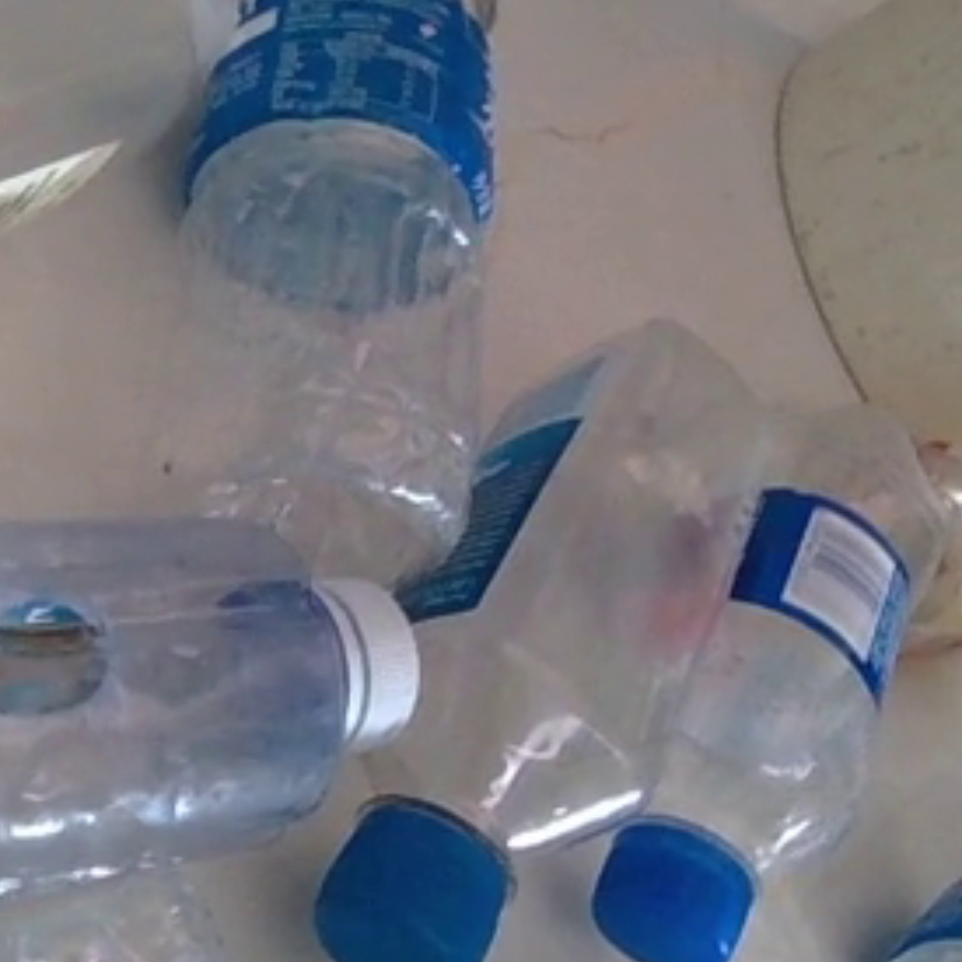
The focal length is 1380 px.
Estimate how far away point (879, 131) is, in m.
0.469
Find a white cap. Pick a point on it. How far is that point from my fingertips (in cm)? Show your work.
Where the fingertips would meet: at (339, 922), depth ≈ 9.4 cm
White cap: at (372, 624), depth ≈ 23.8 cm
Ahead = object depth − fingertip depth = 23.8 − 9.4 = 14.4 cm
Right of the fingertips ≈ 0.8 cm
Down from the fingertips ≈ 0.2 cm
Straight-line distance = √(ahead² + right² + down²) = √(14.4² + 0.8² + 0.2²) = 14.4 cm
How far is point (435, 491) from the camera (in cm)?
24.3
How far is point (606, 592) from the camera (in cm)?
26.9
